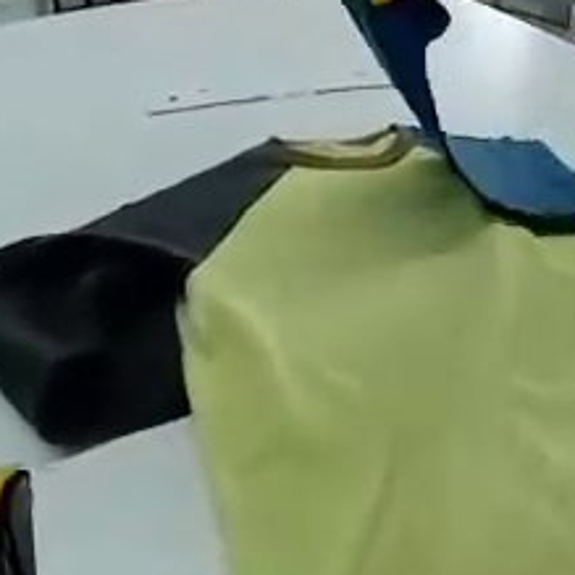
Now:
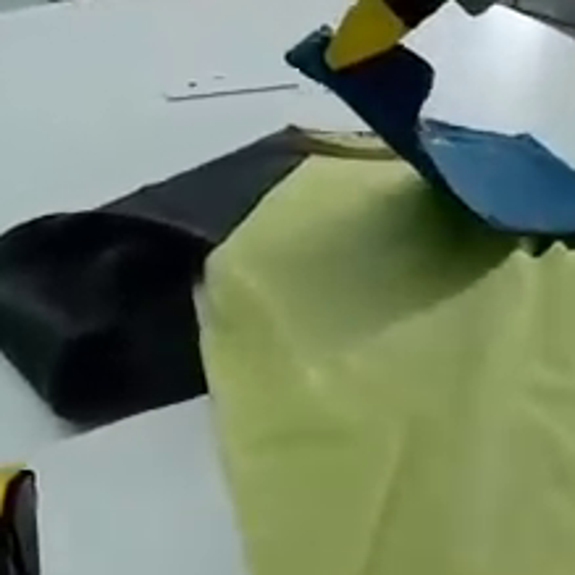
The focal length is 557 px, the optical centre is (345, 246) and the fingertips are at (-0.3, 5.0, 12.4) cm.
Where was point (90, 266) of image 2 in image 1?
[72, 290]
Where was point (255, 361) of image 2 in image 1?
[239, 379]
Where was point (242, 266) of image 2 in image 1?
[225, 283]
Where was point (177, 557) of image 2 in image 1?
out of view
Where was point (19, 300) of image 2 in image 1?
[3, 325]
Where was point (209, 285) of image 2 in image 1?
[191, 304]
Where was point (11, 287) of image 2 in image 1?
out of view
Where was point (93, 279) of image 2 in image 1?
[75, 303]
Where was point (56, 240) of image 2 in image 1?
[36, 263]
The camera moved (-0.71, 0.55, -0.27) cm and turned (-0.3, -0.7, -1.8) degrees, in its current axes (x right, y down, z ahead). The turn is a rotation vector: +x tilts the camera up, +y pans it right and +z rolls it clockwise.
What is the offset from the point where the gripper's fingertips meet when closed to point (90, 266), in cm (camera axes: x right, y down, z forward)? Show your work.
Match in image 1: (72, 290)
Lens distortion: too large to triangulate
Depth ≈ 29.3 cm
Right of the camera ≈ -14.5 cm
Down from the camera ≈ 1.1 cm
Offset = (right, down, depth) - fingertips = (-14.5, 1.1, 29.3) - (-0.3, 5.0, 12.4) = (-14.2, -3.9, 16.9) cm
Between the fingers? no
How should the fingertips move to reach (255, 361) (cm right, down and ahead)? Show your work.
Match in image 1: (239, 379)
Lens distortion: too large to triangulate
Depth ≈ 26.9 cm
Right of the camera = (x - centre x) × depth / focal length = (255 - 345) × 26.9 / 557 = -4.3 cm
Down from the camera = (y - centre y) × depth / focal length = (361 - 246) × 26.9 / 557 = 5.6 cm
Offset = (right, down, depth) - fingertips = (-4.3, 5.6, 26.9) - (-0.3, 5.0, 12.4) = (-4.0, 0.6, 14.5) cm
Between the fingers? no
